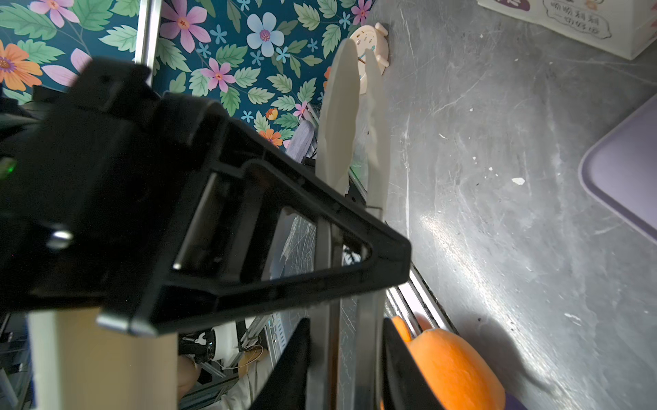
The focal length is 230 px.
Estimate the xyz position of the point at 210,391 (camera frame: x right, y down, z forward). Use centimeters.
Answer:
(-91.8, 124.0, 157.6)

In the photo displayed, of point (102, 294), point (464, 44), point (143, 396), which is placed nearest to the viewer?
point (102, 294)

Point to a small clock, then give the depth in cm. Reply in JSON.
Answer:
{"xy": [372, 38], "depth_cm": 48.1}

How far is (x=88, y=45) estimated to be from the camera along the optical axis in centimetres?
44.1

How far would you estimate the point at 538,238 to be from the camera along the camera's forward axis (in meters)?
0.273

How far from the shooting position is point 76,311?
68 millimetres

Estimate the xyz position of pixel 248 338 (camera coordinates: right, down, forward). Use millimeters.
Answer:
(-345, 477, 835)

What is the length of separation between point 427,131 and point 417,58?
0.456ft

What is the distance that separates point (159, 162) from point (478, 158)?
1.198 ft

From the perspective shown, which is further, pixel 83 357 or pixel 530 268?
pixel 530 268

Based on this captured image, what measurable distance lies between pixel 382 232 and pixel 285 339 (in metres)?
0.702

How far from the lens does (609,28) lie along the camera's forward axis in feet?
0.703

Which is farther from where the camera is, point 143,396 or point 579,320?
point 579,320

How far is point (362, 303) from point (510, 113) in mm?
339

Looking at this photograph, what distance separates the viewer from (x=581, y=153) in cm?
25.2

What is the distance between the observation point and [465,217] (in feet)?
1.110

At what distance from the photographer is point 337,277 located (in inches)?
3.10

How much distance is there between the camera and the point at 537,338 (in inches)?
10.43
